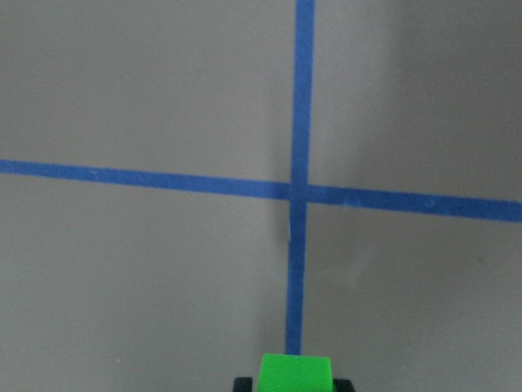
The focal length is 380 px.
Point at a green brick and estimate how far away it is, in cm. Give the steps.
Pixel: (295, 373)
Endpoints: (258, 372), (331, 372)
Apparent size = 331 − 258 = 73 px
Physical size ≈ 3.0 cm
Distance = focal length × physical size ÷ apparent size = 380 × 3.0 ÷ 73 = 15.6 cm
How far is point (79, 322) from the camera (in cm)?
28.4
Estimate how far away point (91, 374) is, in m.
0.290
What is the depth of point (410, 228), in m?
0.195
